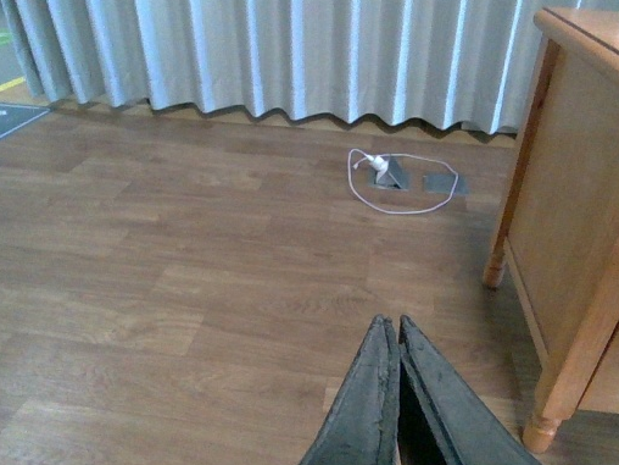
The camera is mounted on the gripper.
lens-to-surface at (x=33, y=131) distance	159.4 centimeters
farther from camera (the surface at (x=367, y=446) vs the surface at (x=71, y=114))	the surface at (x=71, y=114)
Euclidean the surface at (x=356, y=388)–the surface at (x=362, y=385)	0.1 centimeters
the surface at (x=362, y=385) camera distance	7.5 centimeters
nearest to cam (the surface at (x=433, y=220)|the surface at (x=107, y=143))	the surface at (x=433, y=220)
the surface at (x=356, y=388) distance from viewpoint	7.4 centimeters
